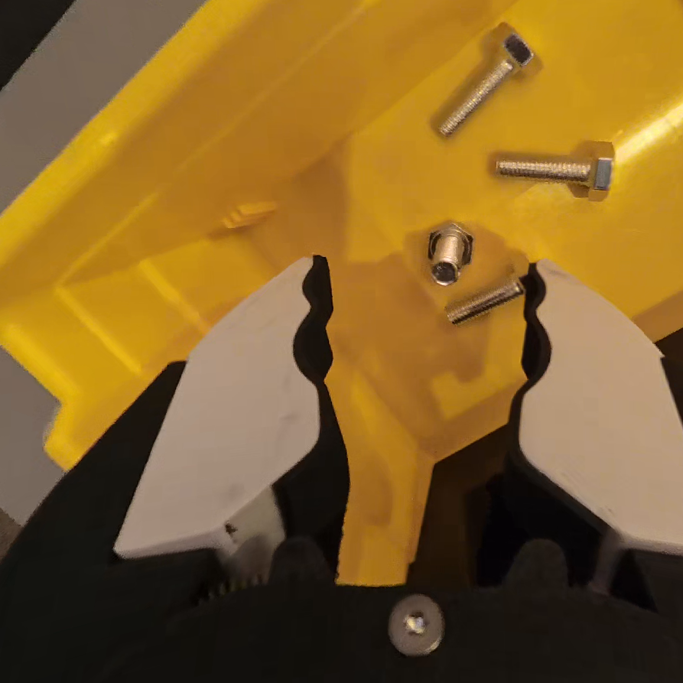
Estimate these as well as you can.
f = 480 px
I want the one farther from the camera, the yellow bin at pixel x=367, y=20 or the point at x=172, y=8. the point at x=172, y=8
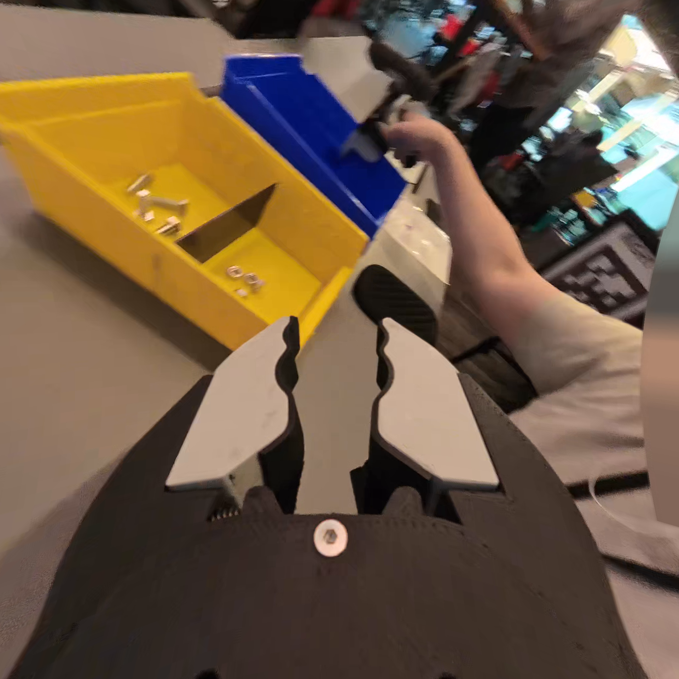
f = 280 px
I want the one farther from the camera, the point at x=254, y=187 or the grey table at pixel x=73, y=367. the point at x=254, y=187
